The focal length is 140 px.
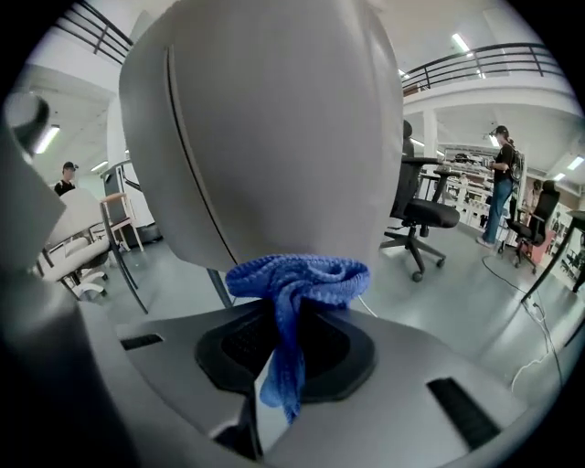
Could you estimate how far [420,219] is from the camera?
65.9 centimetres

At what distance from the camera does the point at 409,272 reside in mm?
821

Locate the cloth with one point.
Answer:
(298,283)

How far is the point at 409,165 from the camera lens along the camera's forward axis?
607mm

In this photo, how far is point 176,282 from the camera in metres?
0.829

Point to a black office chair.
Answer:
(424, 215)

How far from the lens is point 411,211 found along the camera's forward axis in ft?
2.253

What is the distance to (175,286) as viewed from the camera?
81.0 centimetres
